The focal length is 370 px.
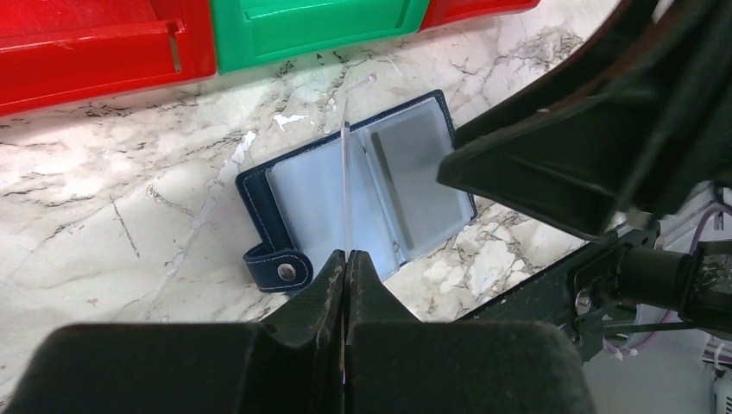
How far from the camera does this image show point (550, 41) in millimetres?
339

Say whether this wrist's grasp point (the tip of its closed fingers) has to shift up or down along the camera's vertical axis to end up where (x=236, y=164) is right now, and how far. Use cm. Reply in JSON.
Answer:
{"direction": "up", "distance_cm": 4.4}

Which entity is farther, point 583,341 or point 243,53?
point 583,341

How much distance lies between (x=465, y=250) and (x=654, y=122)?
0.591 ft

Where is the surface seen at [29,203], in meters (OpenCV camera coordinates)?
(-0.146, -0.004, 0.158)

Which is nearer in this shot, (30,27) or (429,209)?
(30,27)

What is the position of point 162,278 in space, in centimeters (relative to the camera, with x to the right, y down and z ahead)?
(-10.5, 3.4, 18.7)

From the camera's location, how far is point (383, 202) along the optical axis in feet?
0.800

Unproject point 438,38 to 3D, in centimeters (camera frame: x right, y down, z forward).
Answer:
(4.9, -12.5, 26.9)

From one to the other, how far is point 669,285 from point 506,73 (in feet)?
0.893

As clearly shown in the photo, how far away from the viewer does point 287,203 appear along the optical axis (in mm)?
205

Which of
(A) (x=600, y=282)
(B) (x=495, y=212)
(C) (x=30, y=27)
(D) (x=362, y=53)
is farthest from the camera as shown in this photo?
(A) (x=600, y=282)

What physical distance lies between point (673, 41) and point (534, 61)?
22.6cm

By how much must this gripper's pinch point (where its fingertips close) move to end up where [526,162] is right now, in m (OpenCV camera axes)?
(0.077, -0.041, 0.017)

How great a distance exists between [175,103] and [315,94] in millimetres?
77

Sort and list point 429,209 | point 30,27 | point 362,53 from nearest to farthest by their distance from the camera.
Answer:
point 30,27 → point 362,53 → point 429,209

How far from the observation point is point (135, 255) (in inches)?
7.10

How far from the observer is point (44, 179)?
16.0cm

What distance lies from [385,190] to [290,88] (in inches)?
3.34

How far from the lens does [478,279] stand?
0.313m

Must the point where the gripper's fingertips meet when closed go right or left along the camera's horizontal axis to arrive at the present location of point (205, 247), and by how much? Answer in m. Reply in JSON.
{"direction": "left", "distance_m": 0.080}

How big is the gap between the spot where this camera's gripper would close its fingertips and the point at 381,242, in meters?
0.096

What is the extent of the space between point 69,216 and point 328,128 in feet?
0.449

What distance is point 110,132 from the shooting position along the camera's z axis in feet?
0.561

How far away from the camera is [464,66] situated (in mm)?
285

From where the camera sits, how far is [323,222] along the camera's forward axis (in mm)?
219

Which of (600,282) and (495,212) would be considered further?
(600,282)
